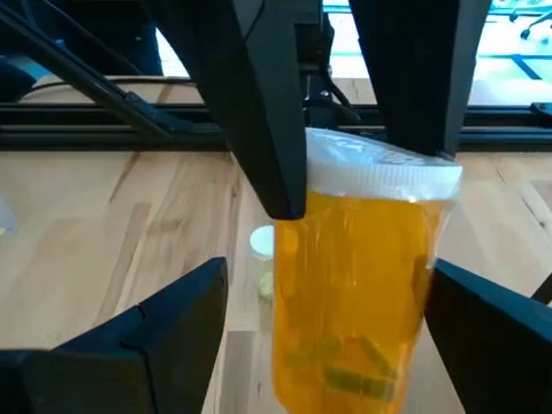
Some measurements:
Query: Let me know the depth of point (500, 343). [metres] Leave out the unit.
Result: 0.068
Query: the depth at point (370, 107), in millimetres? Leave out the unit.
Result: 457
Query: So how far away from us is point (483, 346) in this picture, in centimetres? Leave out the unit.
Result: 7.3
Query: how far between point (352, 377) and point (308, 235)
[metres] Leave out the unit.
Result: 0.040
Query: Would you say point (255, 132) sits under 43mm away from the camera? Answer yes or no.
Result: no
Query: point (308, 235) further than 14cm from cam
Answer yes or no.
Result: no
